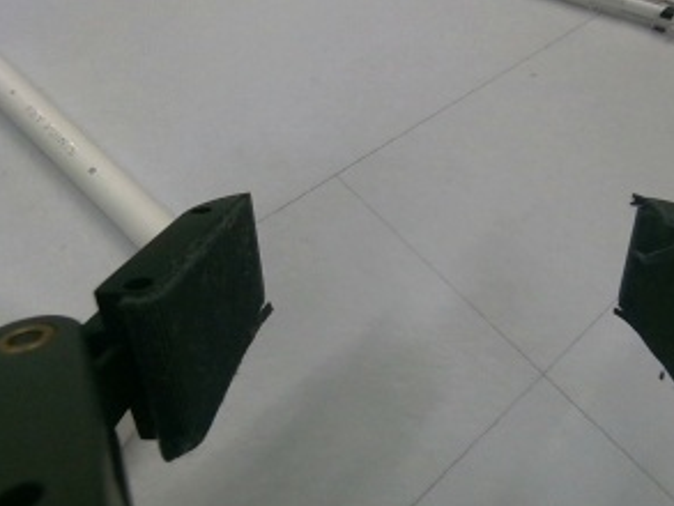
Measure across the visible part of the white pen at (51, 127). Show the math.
Actual size ≈ 1.2 cm
Edges: (36, 144), (63, 116)
Apparent size = √((63 - 36)² + (144 - 116)²) = 39 px
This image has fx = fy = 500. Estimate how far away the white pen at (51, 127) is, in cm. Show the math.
Distance = focal length × actual size / apparent size = 500 × 1.2 / 39 = 15.4 cm
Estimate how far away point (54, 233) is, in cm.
15.0
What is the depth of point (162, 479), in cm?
11.9
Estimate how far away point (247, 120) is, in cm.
17.9
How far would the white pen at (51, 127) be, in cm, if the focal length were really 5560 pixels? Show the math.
Distance = focal length × actual size / apparent size = 5560 × 1.2 / 39 = 171.1 cm
